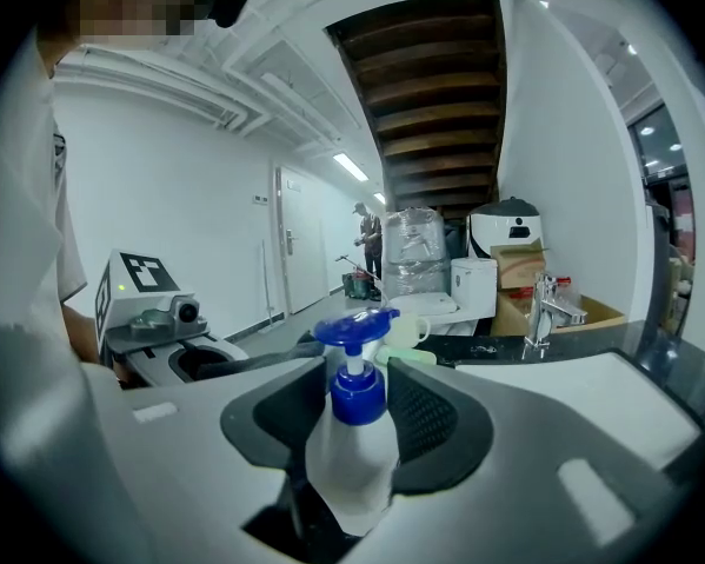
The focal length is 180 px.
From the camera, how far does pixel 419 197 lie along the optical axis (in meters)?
2.049

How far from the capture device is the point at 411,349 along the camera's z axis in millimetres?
368

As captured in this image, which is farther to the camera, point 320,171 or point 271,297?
point 320,171

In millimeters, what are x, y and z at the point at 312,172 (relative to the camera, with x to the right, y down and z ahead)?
(-667, -1777, 2579)

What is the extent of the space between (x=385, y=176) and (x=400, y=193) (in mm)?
292

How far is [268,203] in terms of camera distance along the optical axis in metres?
1.928

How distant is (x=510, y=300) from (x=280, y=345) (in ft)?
5.925

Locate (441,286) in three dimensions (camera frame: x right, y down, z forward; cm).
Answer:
(67.8, 4.1, 126.2)

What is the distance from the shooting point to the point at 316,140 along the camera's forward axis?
1941mm

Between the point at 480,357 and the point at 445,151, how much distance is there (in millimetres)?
1956

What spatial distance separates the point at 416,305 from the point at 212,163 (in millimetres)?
2168

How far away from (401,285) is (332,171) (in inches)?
113.00

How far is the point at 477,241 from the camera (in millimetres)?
1117

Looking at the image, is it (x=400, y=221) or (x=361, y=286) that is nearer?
(x=400, y=221)

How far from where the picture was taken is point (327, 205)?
300.4 centimetres

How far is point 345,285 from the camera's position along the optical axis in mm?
2902

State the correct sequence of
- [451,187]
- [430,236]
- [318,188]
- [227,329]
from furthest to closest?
[318,188]
[451,187]
[227,329]
[430,236]

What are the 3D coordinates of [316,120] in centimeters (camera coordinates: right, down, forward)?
(-44.5, -186.7, 160.2)

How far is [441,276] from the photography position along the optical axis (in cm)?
125.1

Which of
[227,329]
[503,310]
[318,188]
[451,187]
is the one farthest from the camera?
[318,188]

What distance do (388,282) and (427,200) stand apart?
4.428 feet

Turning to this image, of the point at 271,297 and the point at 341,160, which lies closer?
the point at 271,297

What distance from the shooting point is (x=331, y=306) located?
8.529 feet
